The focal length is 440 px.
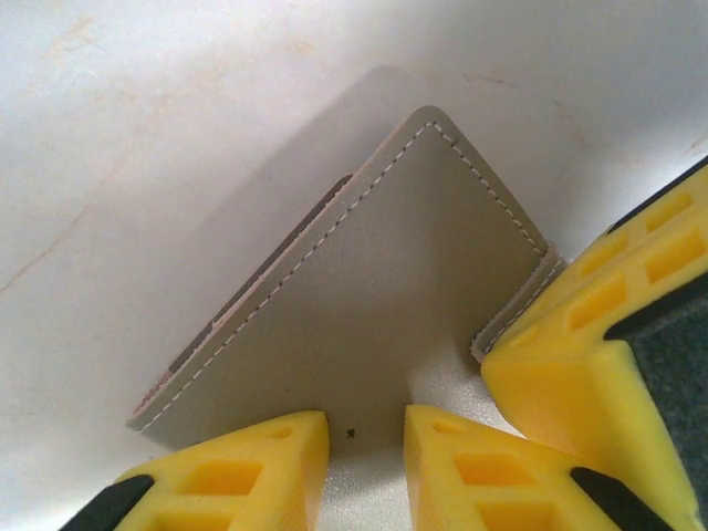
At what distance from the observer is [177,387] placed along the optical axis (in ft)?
0.266

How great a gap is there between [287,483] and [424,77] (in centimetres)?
8.2

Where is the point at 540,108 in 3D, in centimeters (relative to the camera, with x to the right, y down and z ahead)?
(4.4, -3.7, 10.3)

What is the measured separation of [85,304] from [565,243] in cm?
11.2

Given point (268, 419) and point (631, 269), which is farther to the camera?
point (268, 419)

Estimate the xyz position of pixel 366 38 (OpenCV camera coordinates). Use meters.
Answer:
(0.002, -0.046, 0.088)

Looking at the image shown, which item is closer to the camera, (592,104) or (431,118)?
(431,118)

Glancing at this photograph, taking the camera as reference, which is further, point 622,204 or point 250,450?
point 622,204

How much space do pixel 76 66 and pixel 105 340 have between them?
0.052 metres

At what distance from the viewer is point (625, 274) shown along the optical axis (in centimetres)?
6.6

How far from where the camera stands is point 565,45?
10.1 centimetres

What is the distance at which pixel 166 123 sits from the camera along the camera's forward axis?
82 mm

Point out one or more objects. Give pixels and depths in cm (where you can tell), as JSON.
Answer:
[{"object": "grey stitched card holder", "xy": [398, 288], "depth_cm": 8.5}, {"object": "dark thin strip", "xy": [290, 240]}]

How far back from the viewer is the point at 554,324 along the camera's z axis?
0.234 feet

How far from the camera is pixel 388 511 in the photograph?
3.84 inches

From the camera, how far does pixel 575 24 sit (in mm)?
100

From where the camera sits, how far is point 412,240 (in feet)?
0.272

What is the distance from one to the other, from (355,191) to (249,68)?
0.107 ft
